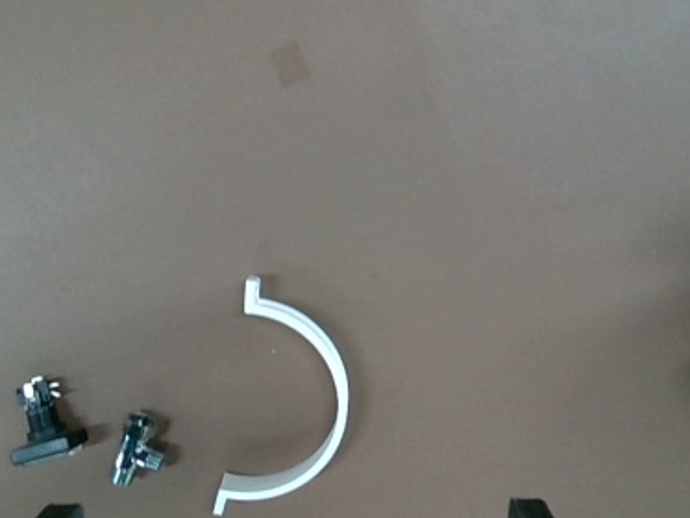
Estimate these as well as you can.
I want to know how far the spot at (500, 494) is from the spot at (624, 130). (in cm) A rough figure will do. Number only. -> 31
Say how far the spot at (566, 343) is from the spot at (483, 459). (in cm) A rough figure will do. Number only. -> 12
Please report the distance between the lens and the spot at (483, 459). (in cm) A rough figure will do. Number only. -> 58
